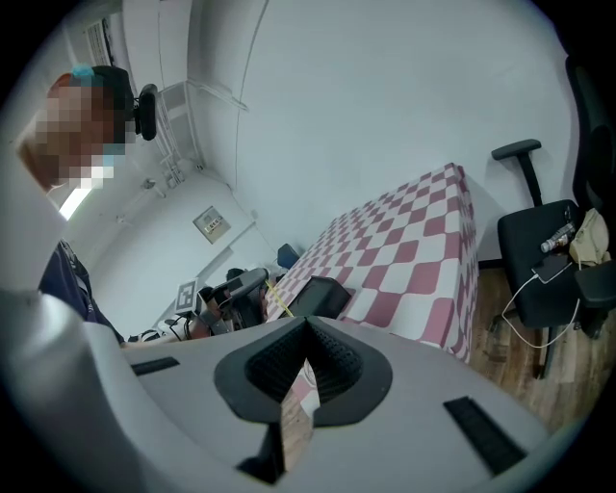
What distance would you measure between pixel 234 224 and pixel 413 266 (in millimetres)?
2772

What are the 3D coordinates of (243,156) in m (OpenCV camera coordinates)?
(-0.763, -1.042, 1.473)

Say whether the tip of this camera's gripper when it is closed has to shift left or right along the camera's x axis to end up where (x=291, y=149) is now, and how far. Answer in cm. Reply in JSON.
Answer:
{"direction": "left", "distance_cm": 12.7}

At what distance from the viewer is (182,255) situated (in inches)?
79.87

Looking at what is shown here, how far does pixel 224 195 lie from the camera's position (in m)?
2.484

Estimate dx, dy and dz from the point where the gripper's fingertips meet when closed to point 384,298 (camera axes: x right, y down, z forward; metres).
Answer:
(0.182, 0.068, 0.195)

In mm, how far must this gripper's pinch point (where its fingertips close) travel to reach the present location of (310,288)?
376

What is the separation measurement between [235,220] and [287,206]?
4.576 ft

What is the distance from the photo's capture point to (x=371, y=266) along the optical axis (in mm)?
429

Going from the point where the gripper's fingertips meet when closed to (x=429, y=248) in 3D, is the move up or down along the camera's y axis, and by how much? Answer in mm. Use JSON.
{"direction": "up", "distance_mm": 44}

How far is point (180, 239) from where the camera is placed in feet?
6.701

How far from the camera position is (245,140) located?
123.9cm

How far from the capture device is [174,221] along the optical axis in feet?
6.622

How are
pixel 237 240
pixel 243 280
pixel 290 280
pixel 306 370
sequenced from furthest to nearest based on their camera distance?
pixel 237 240 > pixel 290 280 > pixel 306 370 > pixel 243 280

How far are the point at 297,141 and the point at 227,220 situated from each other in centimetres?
210.3

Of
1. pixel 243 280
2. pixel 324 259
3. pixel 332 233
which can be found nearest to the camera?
pixel 243 280

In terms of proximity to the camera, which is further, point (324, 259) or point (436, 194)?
point (324, 259)

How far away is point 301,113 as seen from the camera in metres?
0.744

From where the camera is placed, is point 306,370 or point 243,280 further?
point 306,370

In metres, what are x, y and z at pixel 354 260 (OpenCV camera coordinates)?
(0.174, 0.058, 0.529)

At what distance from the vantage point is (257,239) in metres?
2.698

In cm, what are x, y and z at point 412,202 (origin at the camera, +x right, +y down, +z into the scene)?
(42.3, -17.2, 50.5)

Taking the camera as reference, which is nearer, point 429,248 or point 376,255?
point 429,248

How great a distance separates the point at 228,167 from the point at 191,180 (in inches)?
42.55

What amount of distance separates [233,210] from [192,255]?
1104mm

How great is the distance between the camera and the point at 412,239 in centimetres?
36.7

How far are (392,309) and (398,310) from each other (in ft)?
0.053
